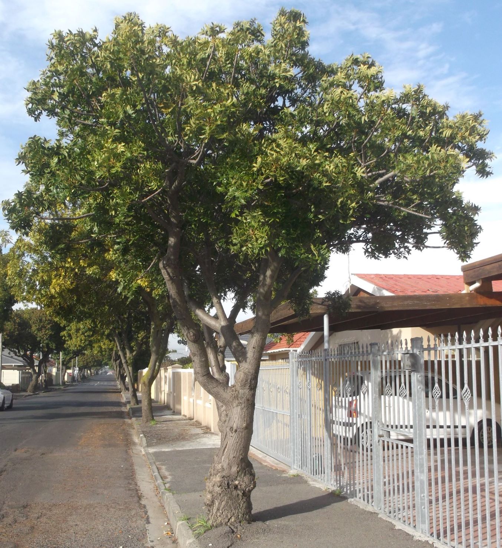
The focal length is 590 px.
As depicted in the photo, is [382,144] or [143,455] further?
[143,455]

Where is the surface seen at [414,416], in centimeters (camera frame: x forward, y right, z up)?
(601, 166, -146)

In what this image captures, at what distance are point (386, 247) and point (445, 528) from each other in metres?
3.55

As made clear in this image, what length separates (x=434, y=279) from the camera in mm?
15547

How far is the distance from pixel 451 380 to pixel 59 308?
51.8 ft

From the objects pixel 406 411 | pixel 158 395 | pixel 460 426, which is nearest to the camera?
pixel 460 426

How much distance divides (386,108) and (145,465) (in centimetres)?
914

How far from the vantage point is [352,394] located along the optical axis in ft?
26.0

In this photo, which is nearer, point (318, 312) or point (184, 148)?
point (184, 148)

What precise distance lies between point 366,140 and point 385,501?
424 centimetres

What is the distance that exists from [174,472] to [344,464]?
3.74 meters

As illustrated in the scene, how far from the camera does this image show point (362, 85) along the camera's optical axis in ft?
23.5

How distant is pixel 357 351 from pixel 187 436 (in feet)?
32.6

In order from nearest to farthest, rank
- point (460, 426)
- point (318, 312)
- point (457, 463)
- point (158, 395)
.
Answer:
point (460, 426) → point (457, 463) → point (318, 312) → point (158, 395)

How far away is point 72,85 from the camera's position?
22.9ft

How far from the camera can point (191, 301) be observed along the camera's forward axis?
7.95 meters

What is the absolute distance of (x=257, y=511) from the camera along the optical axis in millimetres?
7207

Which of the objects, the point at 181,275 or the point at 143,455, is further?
the point at 143,455

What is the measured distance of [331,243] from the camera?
7922 mm

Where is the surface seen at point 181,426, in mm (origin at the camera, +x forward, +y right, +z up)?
(19156, -2255, -4956)

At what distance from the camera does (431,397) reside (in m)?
5.79

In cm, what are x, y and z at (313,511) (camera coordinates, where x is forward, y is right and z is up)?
(718, 76, -289)

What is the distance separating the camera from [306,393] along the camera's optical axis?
375 inches
